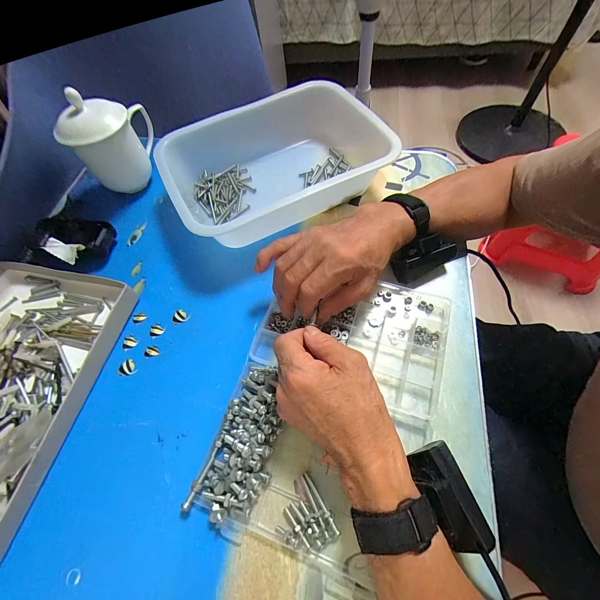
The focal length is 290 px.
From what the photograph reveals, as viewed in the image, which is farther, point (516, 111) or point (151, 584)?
point (516, 111)

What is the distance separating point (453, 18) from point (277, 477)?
172.4cm

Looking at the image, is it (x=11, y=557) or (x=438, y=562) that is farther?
(x=11, y=557)

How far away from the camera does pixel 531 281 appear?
88.2cm

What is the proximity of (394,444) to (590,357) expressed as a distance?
0.327 m

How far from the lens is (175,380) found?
316 mm

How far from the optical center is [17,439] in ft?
0.920

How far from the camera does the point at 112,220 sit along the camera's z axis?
1.523 feet

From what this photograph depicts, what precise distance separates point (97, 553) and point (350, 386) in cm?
26.1

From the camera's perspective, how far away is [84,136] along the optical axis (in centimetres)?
39.4

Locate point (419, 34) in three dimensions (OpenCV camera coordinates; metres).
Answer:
(0.509, -1.129, 1.253)

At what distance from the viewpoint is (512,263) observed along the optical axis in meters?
0.875

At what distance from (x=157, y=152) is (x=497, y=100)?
5.607 ft

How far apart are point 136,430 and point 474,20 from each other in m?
1.769

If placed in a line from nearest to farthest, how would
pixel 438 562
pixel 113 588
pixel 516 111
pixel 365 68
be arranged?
pixel 438 562 < pixel 113 588 < pixel 365 68 < pixel 516 111

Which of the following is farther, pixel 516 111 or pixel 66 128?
pixel 516 111

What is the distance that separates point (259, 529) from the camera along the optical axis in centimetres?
24.7

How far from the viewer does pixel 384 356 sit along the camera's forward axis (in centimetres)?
31.1

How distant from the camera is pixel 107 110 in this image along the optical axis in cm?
38.8

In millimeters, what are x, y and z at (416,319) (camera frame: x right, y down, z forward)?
(130, 21, 327)

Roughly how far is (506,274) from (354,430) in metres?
0.908

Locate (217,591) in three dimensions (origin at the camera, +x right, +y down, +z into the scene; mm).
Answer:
(-65, 232, 234)

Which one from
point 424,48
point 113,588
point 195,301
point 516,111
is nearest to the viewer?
point 113,588
